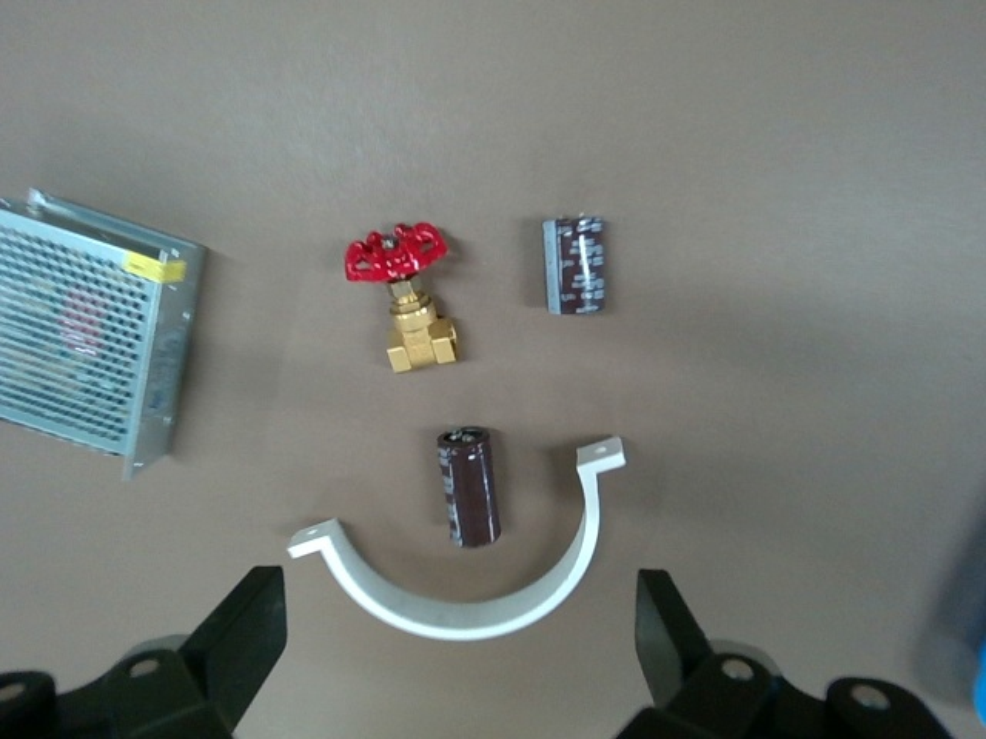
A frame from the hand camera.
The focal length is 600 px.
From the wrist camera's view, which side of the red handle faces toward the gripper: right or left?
right
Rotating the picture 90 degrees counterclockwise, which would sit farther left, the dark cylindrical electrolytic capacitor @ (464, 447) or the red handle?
the red handle
